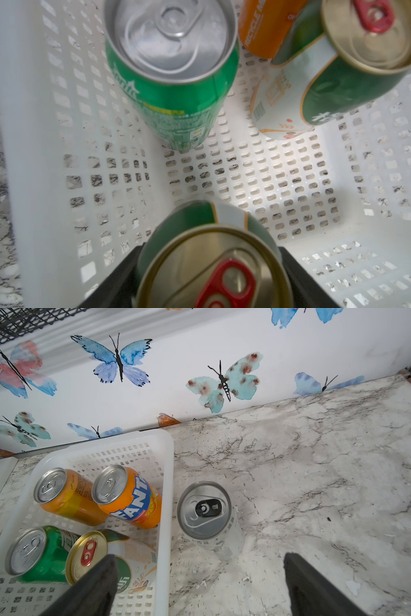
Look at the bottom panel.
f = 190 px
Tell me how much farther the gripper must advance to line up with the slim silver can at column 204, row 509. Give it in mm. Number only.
76
